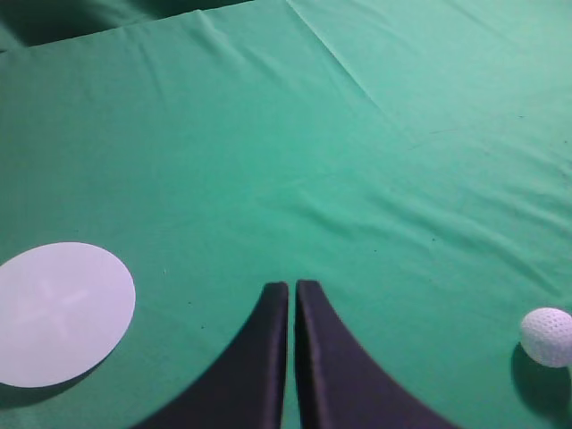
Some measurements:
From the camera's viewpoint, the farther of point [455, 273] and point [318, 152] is point [318, 152].
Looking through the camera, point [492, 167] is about 17.4 inches away.
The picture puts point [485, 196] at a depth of 16.5 inches.
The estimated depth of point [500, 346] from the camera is 12.9 inches.
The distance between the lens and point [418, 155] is 17.9 inches.
